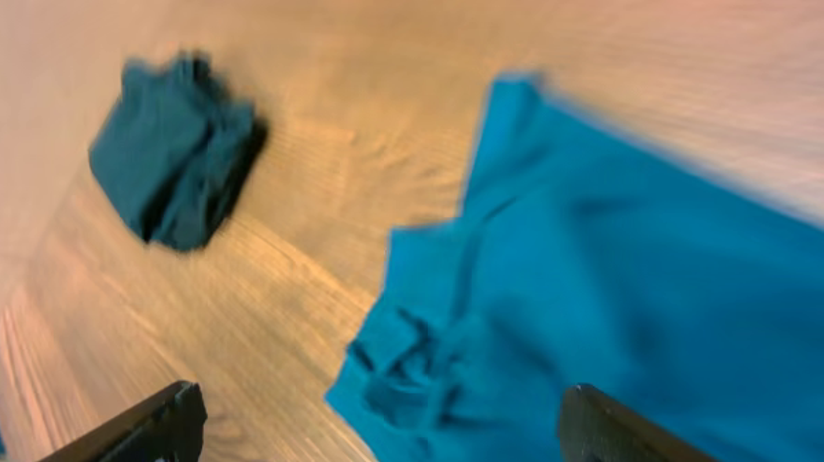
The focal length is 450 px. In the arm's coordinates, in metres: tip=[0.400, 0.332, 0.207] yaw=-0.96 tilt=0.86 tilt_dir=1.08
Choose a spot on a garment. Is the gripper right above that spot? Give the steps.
Garment: pixel (180, 139)
Spot straight below the gripper: (538, 394)
Error right in the picture ≈ -0.312 m
Error up in the picture ≈ 0.238 m
Picture right, in the arm's axes = (cos(yaw), sin(yaw)) = (cos(-0.96), sin(-0.96)) = (0.574, -0.819)
Picture up, in the arm's axes = (-sin(yaw), cos(yaw)) = (0.819, 0.574)
Move = error right × picture right + error up × picture up = -0.312 × (0.574, -0.819) + 0.238 × (0.819, 0.574) = (0.016, 0.392) m
New position = tip + move = (0.400, 0.332) + (0.016, 0.392) = (0.416, 0.724) m
Length of the move = √(0.016² + 0.392²) = 0.392 m
Lined up (within 0.02 m)? 0.392 ≥ 0.02, so no
